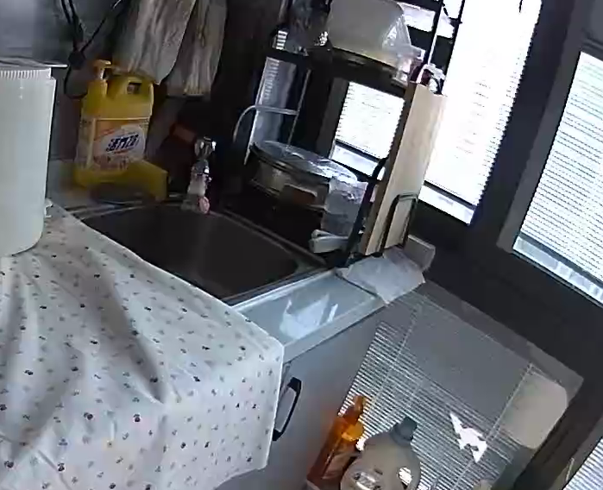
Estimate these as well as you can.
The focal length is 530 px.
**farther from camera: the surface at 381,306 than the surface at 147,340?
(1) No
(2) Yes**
(2)

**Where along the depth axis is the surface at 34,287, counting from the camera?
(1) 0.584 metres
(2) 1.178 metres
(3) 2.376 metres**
(1)

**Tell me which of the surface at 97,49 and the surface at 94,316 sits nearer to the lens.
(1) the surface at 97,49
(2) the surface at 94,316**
(2)

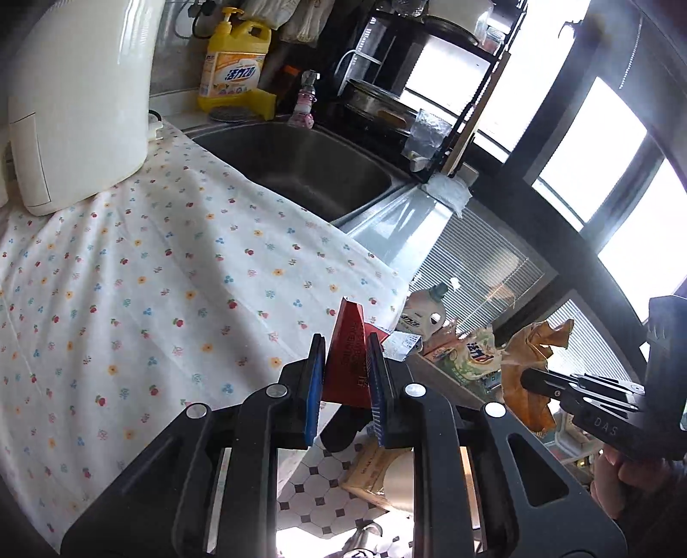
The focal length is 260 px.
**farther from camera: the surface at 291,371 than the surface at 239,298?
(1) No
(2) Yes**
(1)

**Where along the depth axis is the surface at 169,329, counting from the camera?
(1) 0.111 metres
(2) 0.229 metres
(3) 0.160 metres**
(3)

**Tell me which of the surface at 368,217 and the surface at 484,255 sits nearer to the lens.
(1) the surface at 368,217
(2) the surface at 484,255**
(1)

